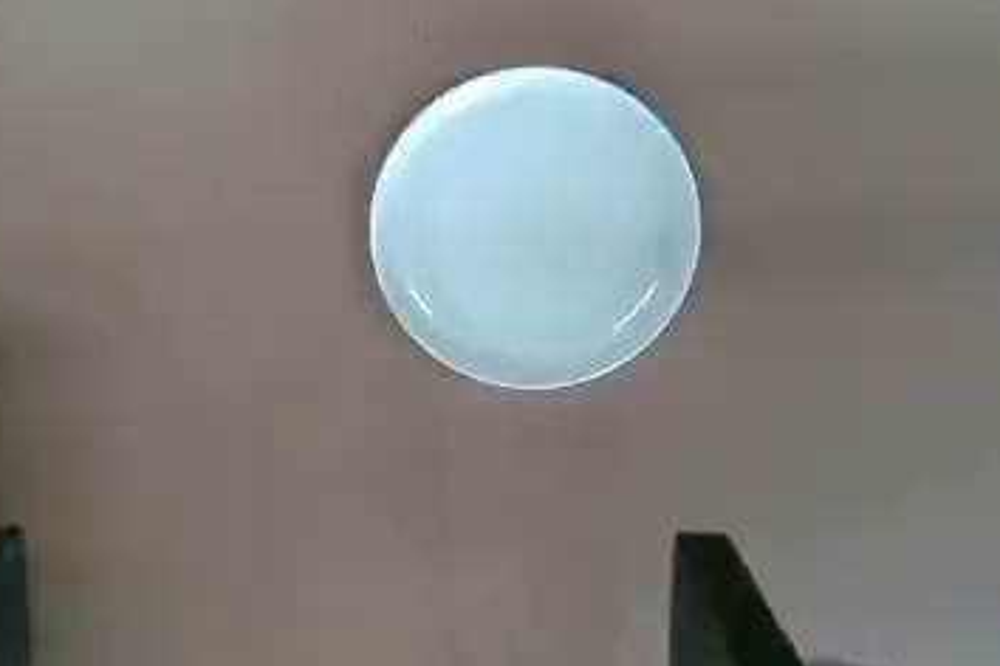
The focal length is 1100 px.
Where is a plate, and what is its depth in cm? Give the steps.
Location: (538, 221)
Endpoints: (371, 228), (699, 228)
Apparent size = 699 - 371 = 328 px
True size ≈ 18.5 cm
Distance = focal length * true size / apparent size = 1100 * 18.5 / 328 = 62.0 cm
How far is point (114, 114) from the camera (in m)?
0.63
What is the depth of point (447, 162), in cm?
62.3
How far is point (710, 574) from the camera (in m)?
0.12
